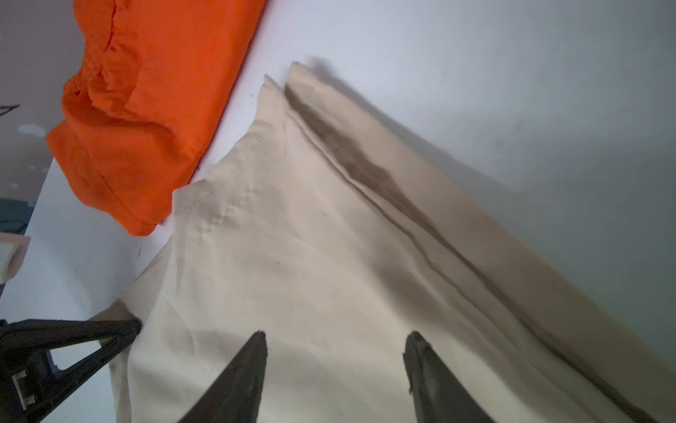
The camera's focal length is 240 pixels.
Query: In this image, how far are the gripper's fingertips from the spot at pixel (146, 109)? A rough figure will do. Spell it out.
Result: thirty centimetres
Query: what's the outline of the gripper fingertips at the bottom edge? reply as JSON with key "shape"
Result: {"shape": "tapered, narrowing towards the tip"}
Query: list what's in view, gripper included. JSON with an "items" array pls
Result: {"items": ["beige cloth", "orange cloth", "white surface", "two dark gripper fingers", "black jointed object at left edge"]}
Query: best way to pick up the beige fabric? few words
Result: pinch a raised fold, lift slowly
